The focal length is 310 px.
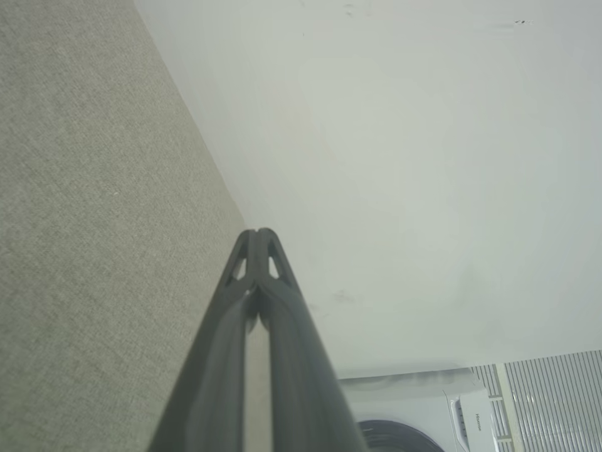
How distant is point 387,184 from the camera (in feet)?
2.354

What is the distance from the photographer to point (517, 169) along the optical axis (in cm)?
70.3

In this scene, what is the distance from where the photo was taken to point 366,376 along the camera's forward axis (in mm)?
1272

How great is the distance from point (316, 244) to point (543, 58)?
59.3cm

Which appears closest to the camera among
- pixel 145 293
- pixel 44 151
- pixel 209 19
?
pixel 44 151

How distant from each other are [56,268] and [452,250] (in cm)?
88.4

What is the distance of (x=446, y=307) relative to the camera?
3.288 ft

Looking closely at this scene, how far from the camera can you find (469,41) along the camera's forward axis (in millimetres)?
542

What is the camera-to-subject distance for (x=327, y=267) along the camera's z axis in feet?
2.908

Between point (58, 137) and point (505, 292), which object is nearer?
point (58, 137)

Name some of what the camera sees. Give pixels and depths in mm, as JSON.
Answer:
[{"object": "ribbed grey panel", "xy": [592, 390], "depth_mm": 1113}]

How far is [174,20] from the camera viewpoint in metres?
0.497

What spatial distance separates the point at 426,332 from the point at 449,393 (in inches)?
10.28

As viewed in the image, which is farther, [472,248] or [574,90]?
[472,248]

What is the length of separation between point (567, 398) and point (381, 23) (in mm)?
1376

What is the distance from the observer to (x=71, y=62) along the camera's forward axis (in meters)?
0.160

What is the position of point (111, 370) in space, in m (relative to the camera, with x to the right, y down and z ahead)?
(-0.096, 0.074, 0.148)

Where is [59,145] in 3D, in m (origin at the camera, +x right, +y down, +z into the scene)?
(-0.123, -0.041, 0.142)
